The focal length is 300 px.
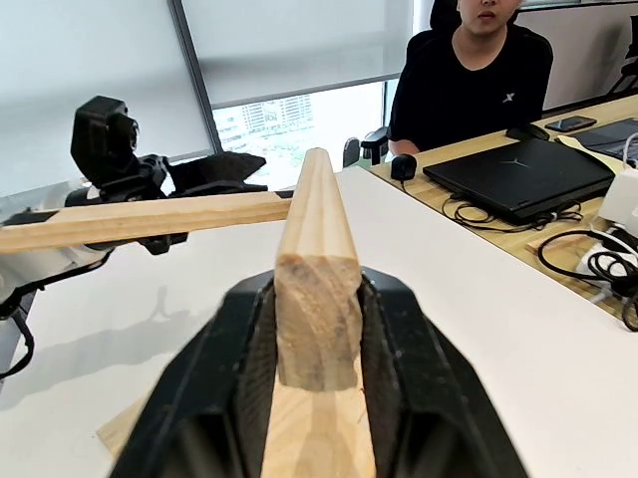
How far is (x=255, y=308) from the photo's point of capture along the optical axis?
71 millimetres

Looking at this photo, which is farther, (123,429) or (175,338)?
(175,338)

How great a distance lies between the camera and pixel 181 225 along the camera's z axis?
180mm

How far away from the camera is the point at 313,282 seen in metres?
0.08

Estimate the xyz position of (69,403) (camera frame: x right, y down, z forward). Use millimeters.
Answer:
(-280, 166, 339)

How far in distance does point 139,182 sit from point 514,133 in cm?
96.8

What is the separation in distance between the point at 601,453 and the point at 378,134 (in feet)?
4.20

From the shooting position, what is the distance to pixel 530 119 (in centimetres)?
100.7

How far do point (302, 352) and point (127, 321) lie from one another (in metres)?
0.44

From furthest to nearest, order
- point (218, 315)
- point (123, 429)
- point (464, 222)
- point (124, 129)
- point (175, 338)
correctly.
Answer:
point (464, 222)
point (175, 338)
point (123, 429)
point (124, 129)
point (218, 315)

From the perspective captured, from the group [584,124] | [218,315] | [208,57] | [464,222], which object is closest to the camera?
[218,315]

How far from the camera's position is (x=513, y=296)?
40.0cm

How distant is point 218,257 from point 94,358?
0.731 feet

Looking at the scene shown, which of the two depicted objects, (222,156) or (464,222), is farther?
(464,222)

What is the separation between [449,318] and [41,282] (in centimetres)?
42.4

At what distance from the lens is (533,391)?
0.30m

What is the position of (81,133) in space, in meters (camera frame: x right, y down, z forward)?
(-0.138, -0.071, 0.176)

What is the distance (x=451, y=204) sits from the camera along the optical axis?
0.60 meters

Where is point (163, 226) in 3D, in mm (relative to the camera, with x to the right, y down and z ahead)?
(-91, -18, 178)

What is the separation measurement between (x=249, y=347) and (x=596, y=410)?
1.238ft

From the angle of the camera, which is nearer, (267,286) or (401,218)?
(267,286)

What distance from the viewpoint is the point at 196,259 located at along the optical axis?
1.739 feet

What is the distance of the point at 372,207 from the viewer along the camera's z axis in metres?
0.61
